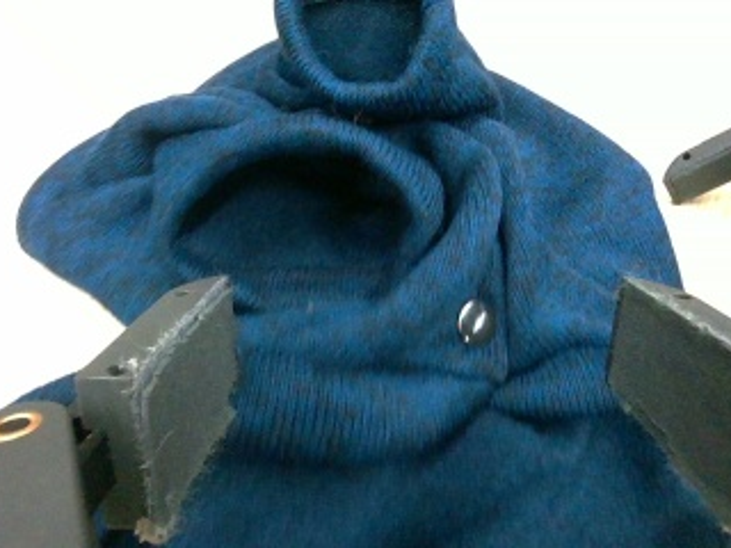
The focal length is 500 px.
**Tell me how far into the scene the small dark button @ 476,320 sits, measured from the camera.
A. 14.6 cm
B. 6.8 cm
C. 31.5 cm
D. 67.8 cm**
A

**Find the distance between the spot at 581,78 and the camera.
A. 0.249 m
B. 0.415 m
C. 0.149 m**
A

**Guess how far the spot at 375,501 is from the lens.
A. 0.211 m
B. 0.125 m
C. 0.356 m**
B

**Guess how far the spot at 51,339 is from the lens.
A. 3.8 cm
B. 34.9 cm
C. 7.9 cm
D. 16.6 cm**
D

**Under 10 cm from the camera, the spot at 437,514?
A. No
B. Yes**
A

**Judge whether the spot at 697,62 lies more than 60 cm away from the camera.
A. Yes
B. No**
B

